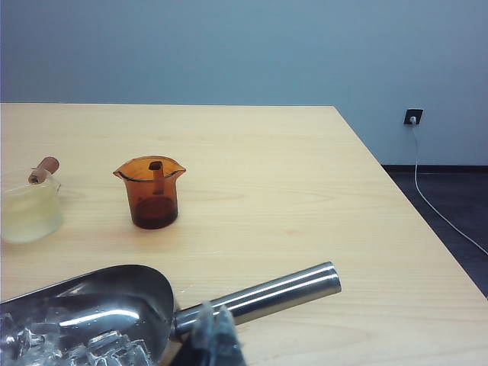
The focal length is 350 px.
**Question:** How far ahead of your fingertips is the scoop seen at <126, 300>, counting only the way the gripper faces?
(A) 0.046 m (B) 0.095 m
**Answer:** (B) 0.095 m

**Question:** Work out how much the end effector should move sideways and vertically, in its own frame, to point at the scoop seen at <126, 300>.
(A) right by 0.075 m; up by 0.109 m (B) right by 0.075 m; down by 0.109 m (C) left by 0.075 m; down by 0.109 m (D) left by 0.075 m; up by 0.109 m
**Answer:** (C) left by 0.075 m; down by 0.109 m

